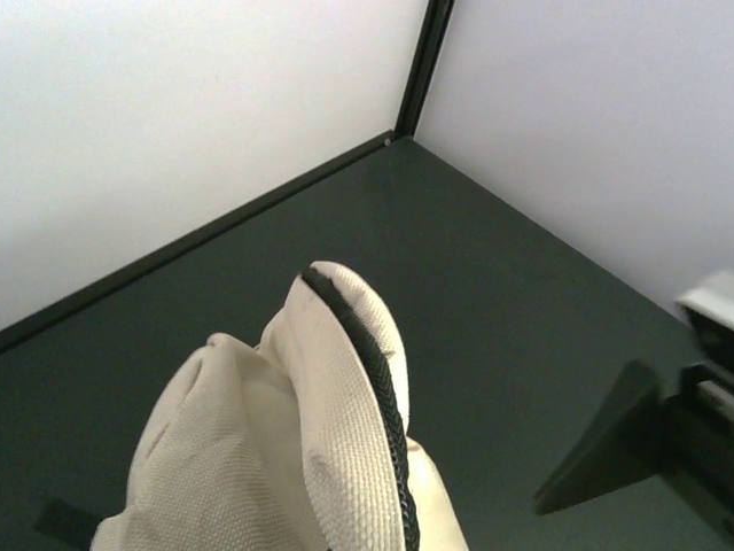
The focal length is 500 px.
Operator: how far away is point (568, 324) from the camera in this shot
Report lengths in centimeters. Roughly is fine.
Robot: 65 centimeters
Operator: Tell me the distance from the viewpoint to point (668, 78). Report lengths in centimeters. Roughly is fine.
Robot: 59 centimeters
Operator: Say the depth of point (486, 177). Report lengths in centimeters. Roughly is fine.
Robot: 83 centimeters
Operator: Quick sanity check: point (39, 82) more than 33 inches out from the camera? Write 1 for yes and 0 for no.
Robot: 0
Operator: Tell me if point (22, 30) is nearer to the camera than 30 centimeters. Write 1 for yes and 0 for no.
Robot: 0
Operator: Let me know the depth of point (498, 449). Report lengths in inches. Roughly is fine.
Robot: 21 inches
